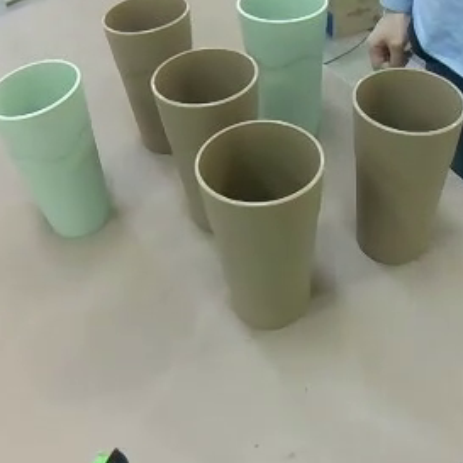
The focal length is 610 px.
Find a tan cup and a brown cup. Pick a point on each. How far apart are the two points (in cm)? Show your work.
Tan cup: pixel (256, 168), depth ≈ 45.4 cm
Brown cup: pixel (407, 109), depth ≈ 48.3 cm
Offset across the image ≈ 13.6 cm
Depth offset = 48.3 - 45.4 = 2.9 cm
Total distance = √(offset across the image² + depth offset²) = √(13.6² + 2.9²) = 13.9 cm
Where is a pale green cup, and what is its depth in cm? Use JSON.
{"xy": [60, 173], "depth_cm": 51.9}
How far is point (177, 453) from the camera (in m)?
0.444
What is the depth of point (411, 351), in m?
0.481
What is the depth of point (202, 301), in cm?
52.8
